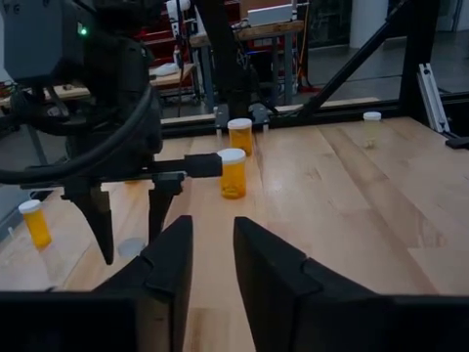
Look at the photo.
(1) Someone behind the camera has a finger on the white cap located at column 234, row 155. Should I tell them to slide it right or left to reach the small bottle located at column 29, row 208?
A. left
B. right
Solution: A
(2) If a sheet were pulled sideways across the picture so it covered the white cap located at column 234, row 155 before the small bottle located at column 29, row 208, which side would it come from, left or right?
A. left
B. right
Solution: B
